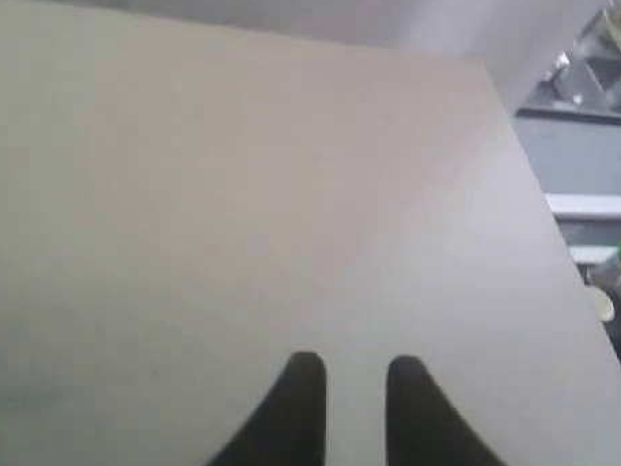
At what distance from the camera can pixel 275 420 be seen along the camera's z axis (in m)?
0.092

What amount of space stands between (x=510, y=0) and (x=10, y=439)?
49.6cm

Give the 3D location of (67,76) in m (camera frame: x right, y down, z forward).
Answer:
(-0.134, -0.087, 0.382)

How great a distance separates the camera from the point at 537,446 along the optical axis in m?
0.349

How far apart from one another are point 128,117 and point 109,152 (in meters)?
0.029

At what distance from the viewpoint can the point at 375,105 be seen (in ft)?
1.508

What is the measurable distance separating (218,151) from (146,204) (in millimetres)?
58

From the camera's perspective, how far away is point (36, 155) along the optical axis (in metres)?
0.347

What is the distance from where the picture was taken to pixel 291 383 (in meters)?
0.104

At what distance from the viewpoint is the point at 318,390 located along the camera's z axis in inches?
3.96

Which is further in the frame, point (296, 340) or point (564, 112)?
point (564, 112)

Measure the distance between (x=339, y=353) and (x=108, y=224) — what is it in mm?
130

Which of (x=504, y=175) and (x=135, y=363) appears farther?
(x=504, y=175)

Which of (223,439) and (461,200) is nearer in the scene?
(223,439)

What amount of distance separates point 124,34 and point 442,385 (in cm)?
27.9

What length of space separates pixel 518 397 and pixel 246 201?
0.184m

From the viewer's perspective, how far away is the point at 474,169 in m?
0.458

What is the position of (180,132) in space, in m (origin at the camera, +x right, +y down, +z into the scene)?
(-0.074, -0.057, 0.386)

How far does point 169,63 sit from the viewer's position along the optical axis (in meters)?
0.414

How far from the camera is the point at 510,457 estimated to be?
33.9 cm

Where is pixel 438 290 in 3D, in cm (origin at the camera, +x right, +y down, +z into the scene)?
(7.4, 3.3, 38.5)

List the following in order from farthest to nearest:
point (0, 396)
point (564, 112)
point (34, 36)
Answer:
point (564, 112)
point (34, 36)
point (0, 396)

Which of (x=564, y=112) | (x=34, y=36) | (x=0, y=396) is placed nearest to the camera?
(x=0, y=396)
